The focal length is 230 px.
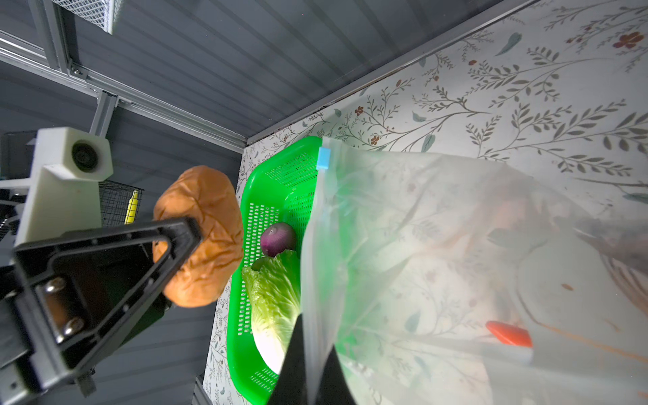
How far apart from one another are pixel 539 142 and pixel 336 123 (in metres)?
0.313

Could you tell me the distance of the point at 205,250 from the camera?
0.133m

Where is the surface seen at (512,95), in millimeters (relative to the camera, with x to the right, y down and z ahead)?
(228, -108, 258)

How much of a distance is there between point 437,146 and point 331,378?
31.7 cm

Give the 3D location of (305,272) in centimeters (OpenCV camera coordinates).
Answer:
(-0.3, 2.9, 9.3)

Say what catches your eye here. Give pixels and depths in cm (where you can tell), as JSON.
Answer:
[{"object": "green basket", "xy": [241, 316], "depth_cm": 43.8}, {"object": "zip-top bag", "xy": [438, 245]}, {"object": "light-blue slider", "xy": [323, 159]}, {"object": "cabbage", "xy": [277, 294], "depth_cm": 36.1}]

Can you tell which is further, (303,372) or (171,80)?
(171,80)

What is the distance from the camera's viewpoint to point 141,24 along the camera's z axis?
1.353 feet

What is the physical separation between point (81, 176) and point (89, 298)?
8.5 centimetres

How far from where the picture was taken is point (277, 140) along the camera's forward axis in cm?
63.5

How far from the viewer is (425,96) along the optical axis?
0.336m

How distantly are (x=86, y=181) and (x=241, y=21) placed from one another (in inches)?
13.72

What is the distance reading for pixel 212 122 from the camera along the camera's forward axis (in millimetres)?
746

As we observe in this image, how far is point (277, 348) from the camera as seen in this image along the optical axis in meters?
0.342

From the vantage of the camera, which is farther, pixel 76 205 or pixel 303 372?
pixel 76 205

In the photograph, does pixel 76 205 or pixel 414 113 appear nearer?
pixel 76 205

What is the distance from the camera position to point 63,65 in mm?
506

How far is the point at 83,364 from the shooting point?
105mm
